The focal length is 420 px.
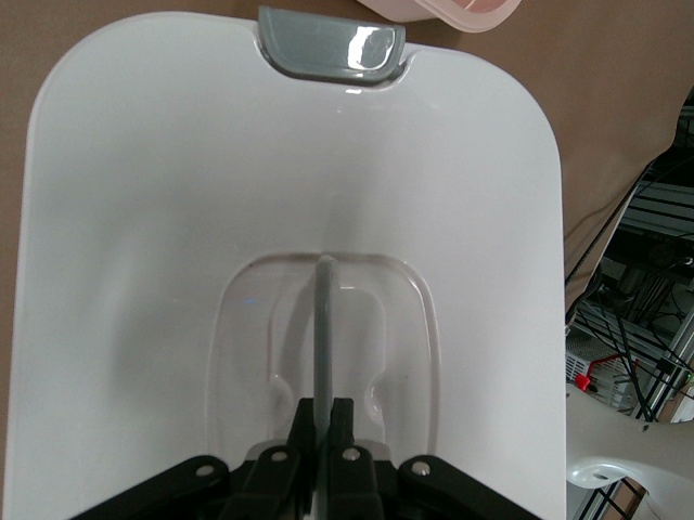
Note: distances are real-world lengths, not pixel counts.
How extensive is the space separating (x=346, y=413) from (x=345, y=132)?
113 millimetres

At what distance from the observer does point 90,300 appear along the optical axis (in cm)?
16.1

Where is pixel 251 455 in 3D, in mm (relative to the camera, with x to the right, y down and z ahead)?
(-30, 58, 127)

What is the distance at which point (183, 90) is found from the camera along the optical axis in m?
0.159

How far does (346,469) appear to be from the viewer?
108 mm

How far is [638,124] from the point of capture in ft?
2.227

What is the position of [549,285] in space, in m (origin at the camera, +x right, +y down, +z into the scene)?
(0.093, 0.010, 0.196)

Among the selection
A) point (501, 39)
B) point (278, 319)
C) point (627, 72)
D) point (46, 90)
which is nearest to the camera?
point (46, 90)

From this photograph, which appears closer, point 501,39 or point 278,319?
point 278,319

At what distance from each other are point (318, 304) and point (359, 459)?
0.064 metres

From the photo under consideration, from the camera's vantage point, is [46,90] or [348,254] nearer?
[46,90]

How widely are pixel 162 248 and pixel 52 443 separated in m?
0.081

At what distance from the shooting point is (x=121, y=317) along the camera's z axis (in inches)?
6.58

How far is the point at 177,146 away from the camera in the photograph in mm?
164

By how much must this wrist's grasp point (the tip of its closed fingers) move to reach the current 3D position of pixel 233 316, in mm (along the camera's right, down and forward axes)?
(-41, -39, 19)

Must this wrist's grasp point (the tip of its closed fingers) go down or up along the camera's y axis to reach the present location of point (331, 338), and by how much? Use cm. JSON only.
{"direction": "up", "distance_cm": 3.5}

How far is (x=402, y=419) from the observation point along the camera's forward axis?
0.195 m

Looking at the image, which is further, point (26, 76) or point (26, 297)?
point (26, 76)

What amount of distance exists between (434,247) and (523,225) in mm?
42

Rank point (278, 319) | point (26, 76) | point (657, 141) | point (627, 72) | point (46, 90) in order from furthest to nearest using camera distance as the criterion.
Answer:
1. point (657, 141)
2. point (627, 72)
3. point (26, 76)
4. point (278, 319)
5. point (46, 90)

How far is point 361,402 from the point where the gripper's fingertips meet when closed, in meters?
0.034

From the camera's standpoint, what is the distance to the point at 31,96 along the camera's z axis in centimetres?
30.9

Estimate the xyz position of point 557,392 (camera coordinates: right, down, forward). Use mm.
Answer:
(98, 61, 197)

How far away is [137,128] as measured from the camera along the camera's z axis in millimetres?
158

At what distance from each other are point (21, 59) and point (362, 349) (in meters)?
0.323

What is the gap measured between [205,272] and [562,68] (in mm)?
584

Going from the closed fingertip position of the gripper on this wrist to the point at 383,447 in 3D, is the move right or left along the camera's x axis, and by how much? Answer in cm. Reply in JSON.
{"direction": "right", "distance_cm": 2.1}
